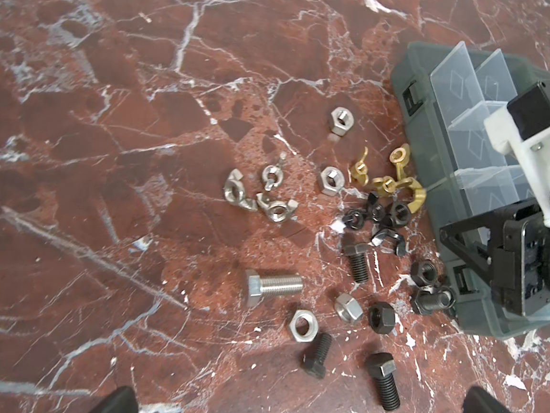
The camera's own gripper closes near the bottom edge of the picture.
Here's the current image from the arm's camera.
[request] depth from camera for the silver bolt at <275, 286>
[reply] The camera is 10.2 inches from the silver bolt at <275, 286>.
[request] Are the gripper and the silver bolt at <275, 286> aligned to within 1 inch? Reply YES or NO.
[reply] NO.
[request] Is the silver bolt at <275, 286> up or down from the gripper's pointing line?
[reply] In the gripper's frame, pointing straight at the silver bolt at <275, 286> requires the gripper to move down.
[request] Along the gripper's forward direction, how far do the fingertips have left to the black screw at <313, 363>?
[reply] 4.7 inches along the approach axis.
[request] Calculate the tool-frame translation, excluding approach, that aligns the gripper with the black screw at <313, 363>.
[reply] To center the black screw at <313, 363> on the tool axis, the gripper moves 0.4 inches to the right and 4.6 inches down.
